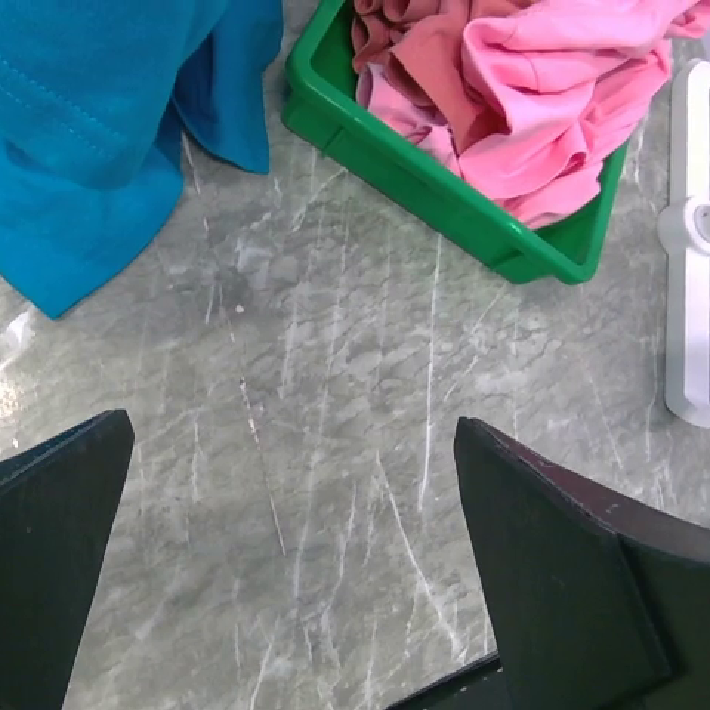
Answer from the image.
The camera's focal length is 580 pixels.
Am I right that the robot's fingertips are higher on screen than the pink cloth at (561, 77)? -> No.
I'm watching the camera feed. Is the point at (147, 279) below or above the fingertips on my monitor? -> Above.
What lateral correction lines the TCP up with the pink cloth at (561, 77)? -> 7 in right.
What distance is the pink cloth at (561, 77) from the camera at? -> 16 in.
